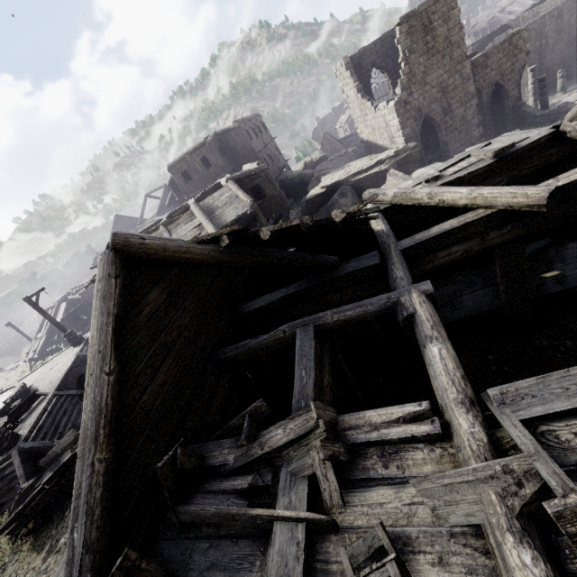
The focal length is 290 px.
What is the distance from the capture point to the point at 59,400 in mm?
15992

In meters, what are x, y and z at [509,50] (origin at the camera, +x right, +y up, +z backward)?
(16.06, 17.31, -20.94)

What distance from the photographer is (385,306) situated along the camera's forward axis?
506 centimetres

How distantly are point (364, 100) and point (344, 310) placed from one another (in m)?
22.4

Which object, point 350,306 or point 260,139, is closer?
point 350,306

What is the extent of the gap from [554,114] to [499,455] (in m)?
28.8

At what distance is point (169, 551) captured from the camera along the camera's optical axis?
3.76m

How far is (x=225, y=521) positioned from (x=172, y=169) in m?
27.1

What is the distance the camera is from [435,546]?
2512 mm

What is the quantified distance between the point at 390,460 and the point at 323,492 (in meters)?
0.84

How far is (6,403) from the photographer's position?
16500 millimetres

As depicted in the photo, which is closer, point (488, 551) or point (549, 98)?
point (488, 551)

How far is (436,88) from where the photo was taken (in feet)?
64.1

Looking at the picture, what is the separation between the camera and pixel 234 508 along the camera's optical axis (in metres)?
3.47

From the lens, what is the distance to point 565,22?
28.5 m

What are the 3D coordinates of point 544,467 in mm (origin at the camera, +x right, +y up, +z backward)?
(2000, -1401, -2258)

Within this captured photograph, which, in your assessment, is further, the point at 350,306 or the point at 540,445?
the point at 350,306

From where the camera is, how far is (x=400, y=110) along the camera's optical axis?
19484 millimetres

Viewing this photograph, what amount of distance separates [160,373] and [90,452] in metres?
1.64

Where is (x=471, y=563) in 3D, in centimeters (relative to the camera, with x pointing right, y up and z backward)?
(148, -223, -233)

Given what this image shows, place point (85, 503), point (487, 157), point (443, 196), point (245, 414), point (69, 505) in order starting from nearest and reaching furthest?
point (85, 503)
point (245, 414)
point (443, 196)
point (487, 157)
point (69, 505)

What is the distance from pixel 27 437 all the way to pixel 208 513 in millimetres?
15404

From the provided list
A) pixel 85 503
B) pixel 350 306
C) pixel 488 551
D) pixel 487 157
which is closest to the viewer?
pixel 488 551
